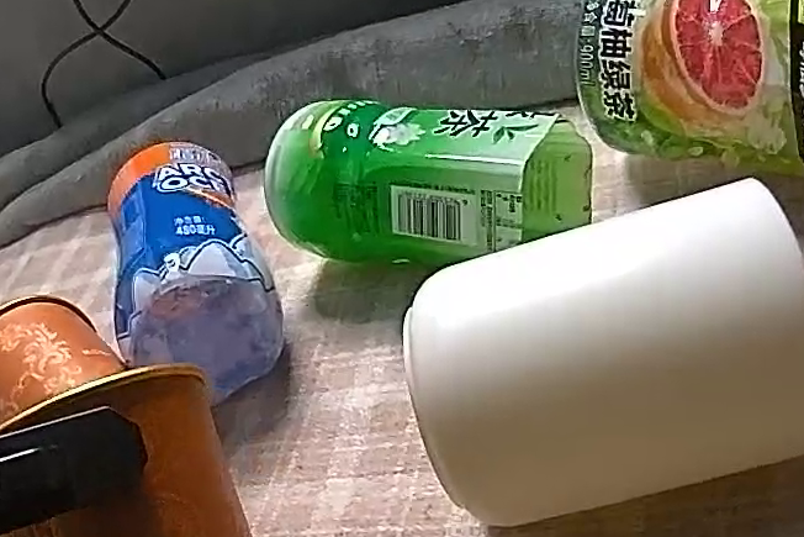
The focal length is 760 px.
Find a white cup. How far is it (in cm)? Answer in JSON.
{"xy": [648, 351], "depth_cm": 16.0}
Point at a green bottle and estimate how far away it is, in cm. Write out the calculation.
Position in the image: (359, 178)
Endpoints: (423, 262), (432, 109)
Span in pixels = sqrt((432 - 423)^2 + (262 - 109)^2) = 153 px
Physical span: about 5.5 cm
Distance from the camera = focal length * physical span / span in pixels = 760 * 5.5 / 153 = 27.3 cm
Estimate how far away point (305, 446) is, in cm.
25.7
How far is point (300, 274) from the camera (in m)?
0.323
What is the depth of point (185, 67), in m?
0.411
